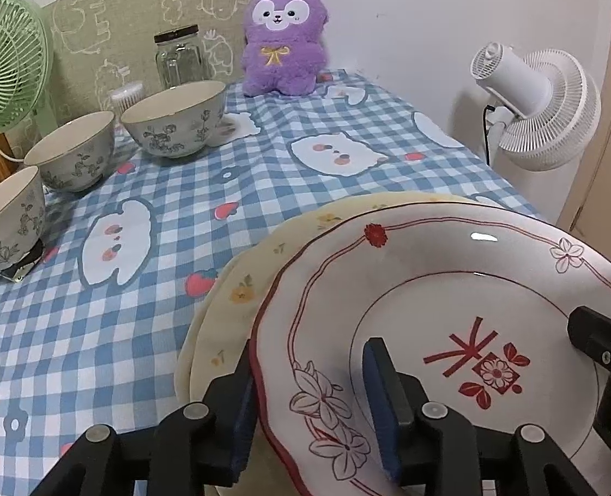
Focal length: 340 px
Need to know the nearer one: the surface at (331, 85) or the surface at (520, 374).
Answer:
The surface at (520, 374).
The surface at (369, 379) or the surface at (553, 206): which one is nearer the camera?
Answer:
The surface at (369, 379).
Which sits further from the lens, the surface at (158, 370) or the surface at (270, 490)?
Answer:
The surface at (158, 370).
